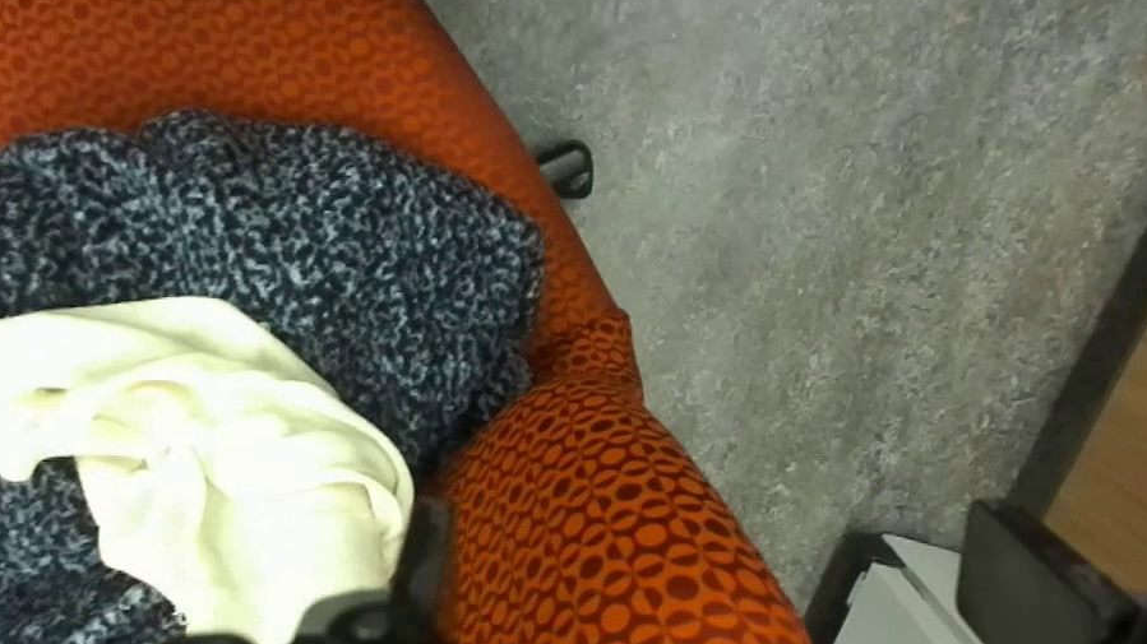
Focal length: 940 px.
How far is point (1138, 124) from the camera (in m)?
1.246
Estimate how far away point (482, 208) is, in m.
0.661
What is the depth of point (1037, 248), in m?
1.298
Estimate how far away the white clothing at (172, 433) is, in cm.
56.9
